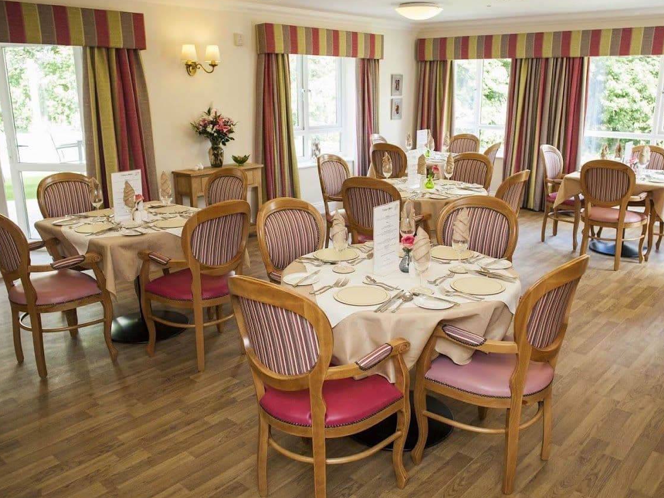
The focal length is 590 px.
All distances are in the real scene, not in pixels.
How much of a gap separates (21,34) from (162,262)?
2.58 metres

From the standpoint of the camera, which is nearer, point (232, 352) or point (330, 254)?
point (330, 254)

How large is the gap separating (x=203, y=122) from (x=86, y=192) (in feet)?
5.98

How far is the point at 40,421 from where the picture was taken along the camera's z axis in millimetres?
3036

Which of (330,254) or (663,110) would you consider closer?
(330,254)

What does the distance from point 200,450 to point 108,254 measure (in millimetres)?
1341

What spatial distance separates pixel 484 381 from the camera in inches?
93.3

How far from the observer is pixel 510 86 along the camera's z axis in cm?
785

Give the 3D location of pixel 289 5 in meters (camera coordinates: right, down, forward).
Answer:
(-0.45, -2.59, 6.34)

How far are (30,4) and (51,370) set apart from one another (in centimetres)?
296

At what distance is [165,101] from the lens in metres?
5.85

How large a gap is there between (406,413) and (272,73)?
198 inches

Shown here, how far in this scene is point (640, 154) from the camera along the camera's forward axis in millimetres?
5776

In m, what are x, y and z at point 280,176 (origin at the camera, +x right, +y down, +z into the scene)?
(-0.60, -0.85, 6.93)

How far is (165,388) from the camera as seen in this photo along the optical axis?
11.0 feet

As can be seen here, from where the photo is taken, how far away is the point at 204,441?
2844mm

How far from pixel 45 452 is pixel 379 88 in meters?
6.49

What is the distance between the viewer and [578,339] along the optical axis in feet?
12.7

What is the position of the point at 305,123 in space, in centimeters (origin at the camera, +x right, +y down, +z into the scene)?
(-33, -160, 760)

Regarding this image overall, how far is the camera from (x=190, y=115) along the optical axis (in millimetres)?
6084

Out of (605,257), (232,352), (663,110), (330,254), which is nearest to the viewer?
(330,254)

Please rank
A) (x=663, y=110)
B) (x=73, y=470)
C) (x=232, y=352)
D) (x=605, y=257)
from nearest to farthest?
(x=73, y=470), (x=232, y=352), (x=605, y=257), (x=663, y=110)
